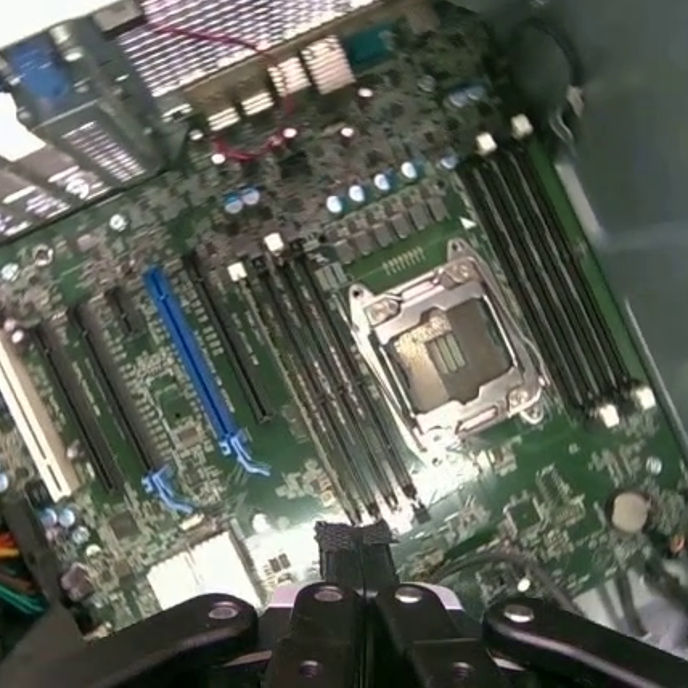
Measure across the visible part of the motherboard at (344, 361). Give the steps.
True size ≈ 31.0 cm
Endpoints: (34, 514), (585, 243)
Size in the image = √((585 - 34)² + (514 - 243)²) = 614 px
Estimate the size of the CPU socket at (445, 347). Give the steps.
True size ≈ 8.2 cm
Endpoints: (413, 280), (484, 426)
Size in the image = √((484 - 413)² + (426 - 280)²) = 162 px
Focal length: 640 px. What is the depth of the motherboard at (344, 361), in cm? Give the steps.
Distance from the camera = focal length · true size / size in the image = 640 · 31.0 / 614 = 32.3 cm
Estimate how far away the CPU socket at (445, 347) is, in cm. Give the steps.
Distance from the camera = focal length · true size / size in the image = 640 · 8.2 / 162 = 32.4 cm
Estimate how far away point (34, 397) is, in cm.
30.7
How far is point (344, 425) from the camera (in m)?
0.320
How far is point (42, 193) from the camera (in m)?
0.271
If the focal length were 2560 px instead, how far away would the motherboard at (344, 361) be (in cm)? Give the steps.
Distance from the camera = focal length · true size / size in the image = 2560 · 31.0 / 614 = 129.3 cm
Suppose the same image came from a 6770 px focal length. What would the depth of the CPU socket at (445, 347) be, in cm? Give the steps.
Distance from the camera = focal length · true size / size in the image = 6770 · 8.2 / 162 = 342.7 cm
